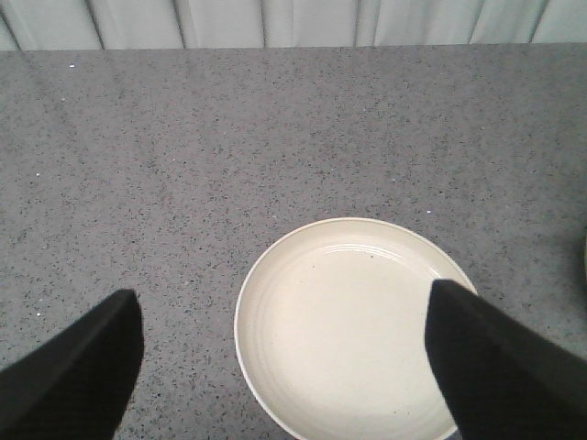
Q1. how far is the hand from the white plate @ (333,302) at the finger tips
[cm] Answer in JSON.
A1. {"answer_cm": 27.4}

